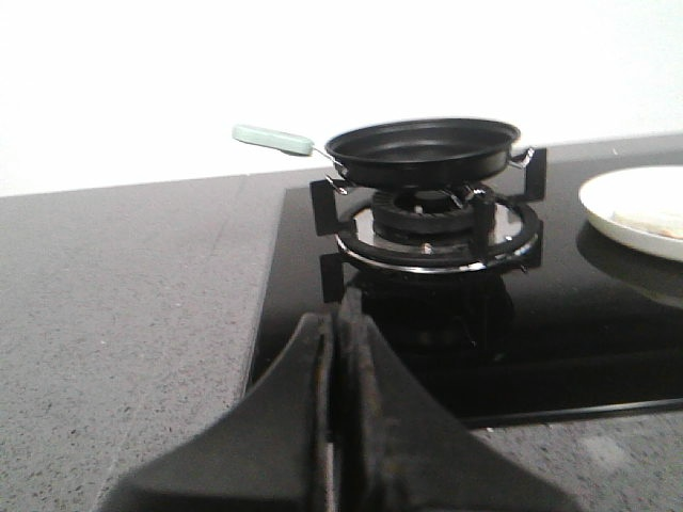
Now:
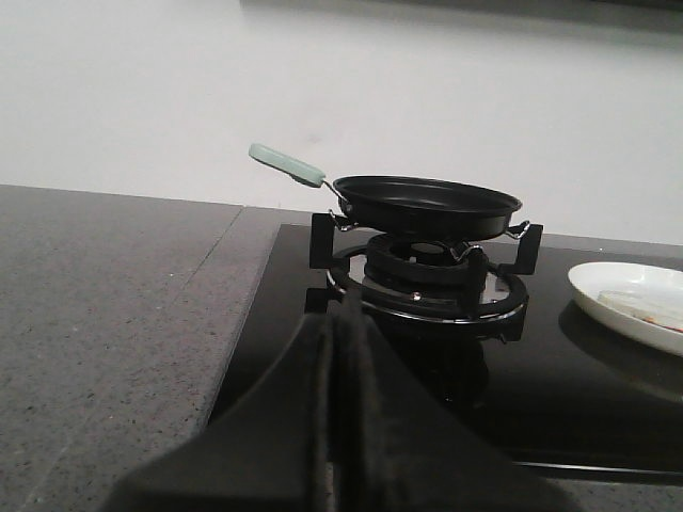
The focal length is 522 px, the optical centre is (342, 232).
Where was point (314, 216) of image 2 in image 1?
[311, 185]
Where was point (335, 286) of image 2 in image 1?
[346, 250]
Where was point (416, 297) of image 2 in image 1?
[427, 248]
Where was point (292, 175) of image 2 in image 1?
[280, 149]
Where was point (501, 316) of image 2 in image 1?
[515, 252]
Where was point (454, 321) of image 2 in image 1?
[467, 267]
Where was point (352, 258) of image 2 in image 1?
[359, 217]
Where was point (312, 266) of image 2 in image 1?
[319, 234]
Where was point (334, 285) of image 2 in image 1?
[345, 249]
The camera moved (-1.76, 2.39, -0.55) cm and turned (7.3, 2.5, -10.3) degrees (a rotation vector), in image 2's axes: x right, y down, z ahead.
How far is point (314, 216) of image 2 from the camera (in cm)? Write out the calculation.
Match in image 1: (311, 185)
Lens distortion: small
Corrected for the turn = (311, 185) rotated by (-7.3, -2.5, 10.3) degrees = (291, 244)
Disparity in y = 244 - 216 = 28 px
Pixels from centre = 244 - 232 = 12 px
Depth = (focal length * move down - pixels from centre * move ahead) / disparity = (522 * 2.39 - 12 * (-0.55)) / 28 = (1247.58 - (-6.6)) / 28 = 1254.18 / 28 = 44.8 cm
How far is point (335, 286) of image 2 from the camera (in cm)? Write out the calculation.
Match in image 1: (346, 250)
Lens distortion: small
Corrected for the turn = (346, 250) rotated by (-7.3, -2.5, 10.3) degrees = (314, 315)
Disparity in y = 315 - 286 = 29 px
Pixels from centre = 315 - 232 = 83 px
Depth = (focal length * move down - pixels from centre * move ahead) / disparity = (522 * 2.39 - 83 * (-0.55)) / 29 = (1247.58 - (-45.65)) / 29 = 1293.23 / 29 = 44.6 cm
